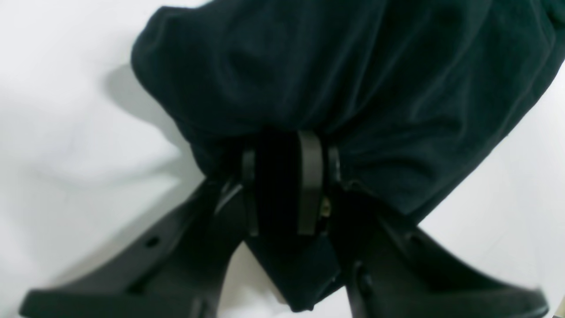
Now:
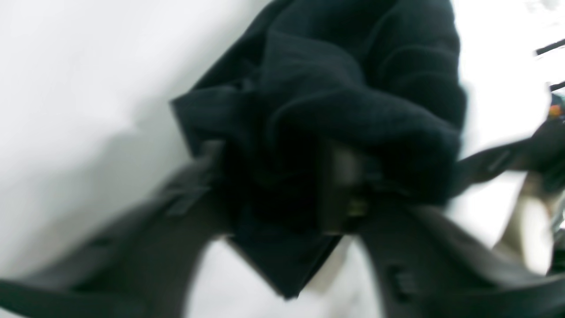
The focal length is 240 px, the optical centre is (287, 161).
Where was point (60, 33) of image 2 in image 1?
out of view
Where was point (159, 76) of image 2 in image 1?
out of view
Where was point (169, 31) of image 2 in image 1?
out of view
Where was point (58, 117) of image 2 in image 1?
out of view
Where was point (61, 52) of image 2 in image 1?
out of view
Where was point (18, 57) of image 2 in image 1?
out of view
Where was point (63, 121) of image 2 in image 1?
out of view
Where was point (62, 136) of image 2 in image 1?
out of view
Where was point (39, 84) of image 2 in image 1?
out of view
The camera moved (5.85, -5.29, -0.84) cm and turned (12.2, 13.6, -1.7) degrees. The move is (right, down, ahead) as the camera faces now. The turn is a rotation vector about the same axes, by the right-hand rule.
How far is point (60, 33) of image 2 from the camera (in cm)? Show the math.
Match in image 1: out of view, so can't triangulate
Depth by eye ≈ 13.0 cm
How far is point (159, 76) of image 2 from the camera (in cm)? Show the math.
Match in image 1: out of view, so can't triangulate
Depth by eye ≈ 14.9 cm
